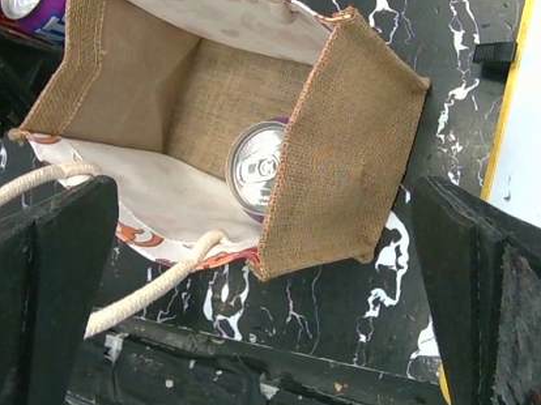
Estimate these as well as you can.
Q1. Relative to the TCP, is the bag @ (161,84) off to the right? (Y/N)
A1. N

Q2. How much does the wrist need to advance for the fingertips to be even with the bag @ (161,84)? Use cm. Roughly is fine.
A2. About 21 cm along the axis.

